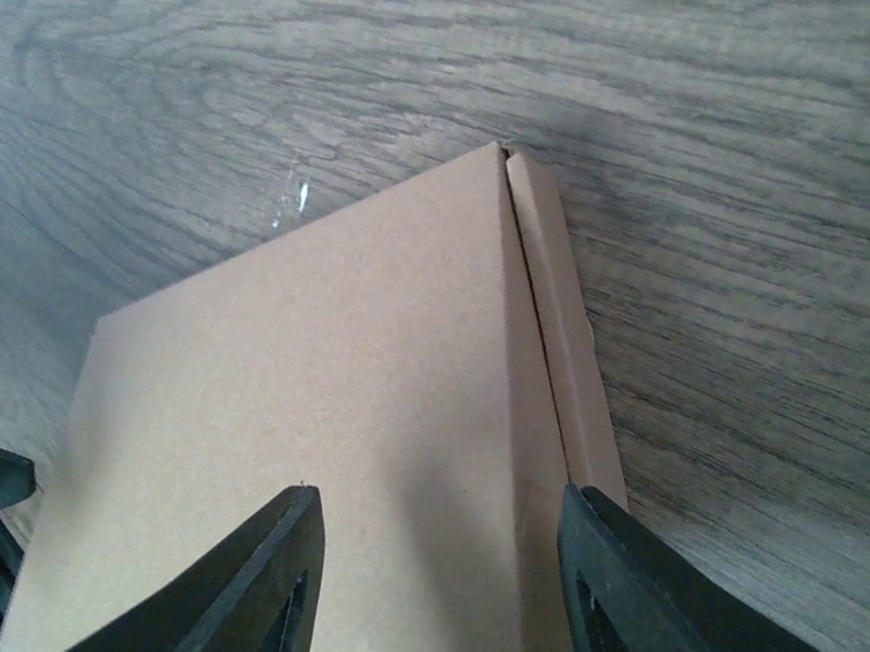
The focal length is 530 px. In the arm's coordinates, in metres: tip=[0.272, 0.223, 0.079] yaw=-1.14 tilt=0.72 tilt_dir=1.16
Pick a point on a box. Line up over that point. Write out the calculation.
Box: at (394, 356)
Going straight down, the gripper lands at: (455, 510)
Gap right in the picture ~ -0.022 m
Gap up in the picture ~ 0.029 m
Picture right, in the arm's axes = (cos(yaw), sin(yaw)) = (cos(-1.14), sin(-1.14)) = (0.418, -0.909)
Picture up, in the arm's axes = (-sin(yaw), cos(yaw)) = (0.909, 0.418)
Move = gap right * picture right + gap up * picture up = -0.022 * (0.418, -0.909) + 0.029 * (0.909, 0.418) = (0.017, 0.032) m
Target = tip + move = (0.272, 0.223) + (0.017, 0.032) = (0.289, 0.255) m
Length of the move = sqrt(0.017**2 + 0.032**2) = 0.036 m
Already lined up (within 0.02 m)? 0.036 >= 0.02, so no
